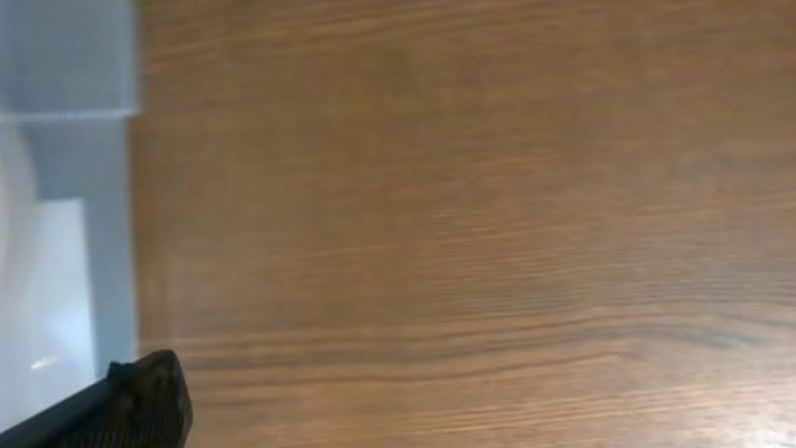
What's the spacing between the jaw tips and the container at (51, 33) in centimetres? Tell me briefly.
Close to 32.5cm.
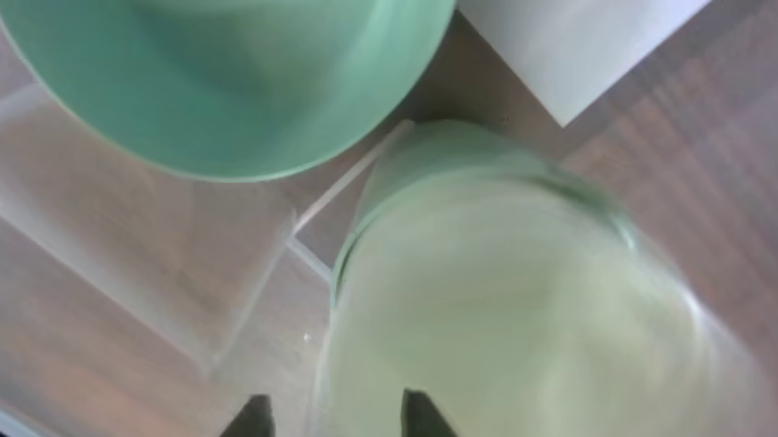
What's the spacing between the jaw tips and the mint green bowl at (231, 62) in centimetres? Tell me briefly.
Close to 12.6cm.
